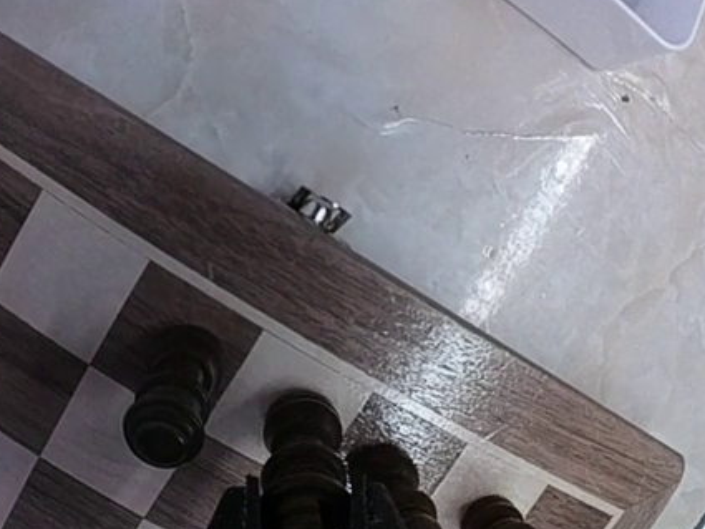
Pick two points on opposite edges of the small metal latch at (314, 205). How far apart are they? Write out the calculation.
Actual size ≈ 1.4 cm
Edges: (296, 192), (342, 225)
Apparent size = √((342 − 296)² + (225 − 192)²) = 57 px
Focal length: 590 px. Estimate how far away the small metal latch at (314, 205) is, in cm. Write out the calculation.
Depth = focal length × actual size / apparent size = 590 × 1.4 / 57 = 14.5 cm
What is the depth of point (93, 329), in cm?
13.0
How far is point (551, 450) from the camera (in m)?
0.14
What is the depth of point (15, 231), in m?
0.13
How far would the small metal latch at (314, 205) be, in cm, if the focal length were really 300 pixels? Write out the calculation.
Depth = focal length × actual size / apparent size = 300 × 1.4 / 57 = 7.4 cm
